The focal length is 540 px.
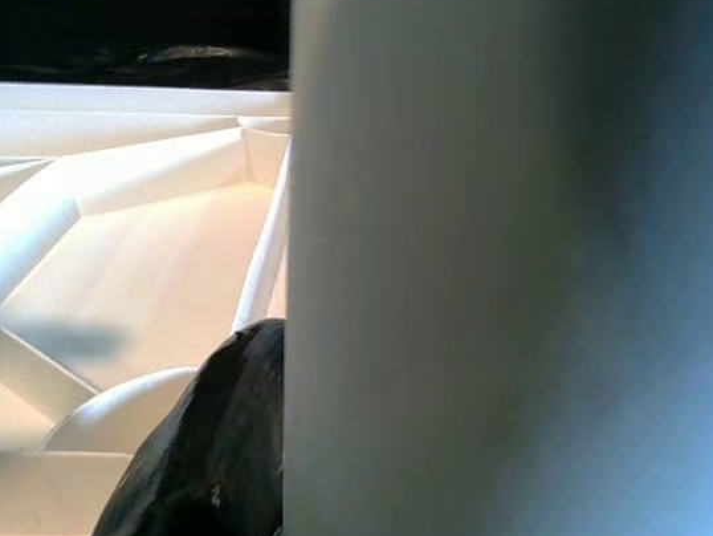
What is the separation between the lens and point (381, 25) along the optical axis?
0.150ft

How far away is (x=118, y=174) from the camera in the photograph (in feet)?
0.796

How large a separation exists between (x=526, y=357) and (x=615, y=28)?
0.104ft

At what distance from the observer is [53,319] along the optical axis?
17.2 cm

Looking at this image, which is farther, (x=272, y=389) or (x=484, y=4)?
(x=272, y=389)

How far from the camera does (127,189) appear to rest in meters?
0.242

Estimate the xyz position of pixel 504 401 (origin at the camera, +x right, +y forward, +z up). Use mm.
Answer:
(16, 57, -14)

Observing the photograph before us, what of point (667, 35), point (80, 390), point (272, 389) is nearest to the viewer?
point (667, 35)

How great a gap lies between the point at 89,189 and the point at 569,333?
9.26 inches

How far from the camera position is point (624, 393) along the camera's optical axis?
0.054 m

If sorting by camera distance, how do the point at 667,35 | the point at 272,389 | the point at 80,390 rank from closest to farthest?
1. the point at 667,35
2. the point at 272,389
3. the point at 80,390

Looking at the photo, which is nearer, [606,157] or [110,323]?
[606,157]

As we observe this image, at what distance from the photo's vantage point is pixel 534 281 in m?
0.053

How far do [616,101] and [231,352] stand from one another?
0.059m

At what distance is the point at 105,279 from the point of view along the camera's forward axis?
194 millimetres

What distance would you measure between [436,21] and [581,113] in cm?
1.6

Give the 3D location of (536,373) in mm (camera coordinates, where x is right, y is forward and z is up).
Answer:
(19, 55, -11)

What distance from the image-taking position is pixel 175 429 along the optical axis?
6.6 centimetres

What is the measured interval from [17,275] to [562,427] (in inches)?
7.92

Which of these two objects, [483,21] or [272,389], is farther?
[272,389]

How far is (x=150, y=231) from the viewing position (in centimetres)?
22.2

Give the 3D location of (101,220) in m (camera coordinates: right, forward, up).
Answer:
(-0.110, 0.230, 0.020)
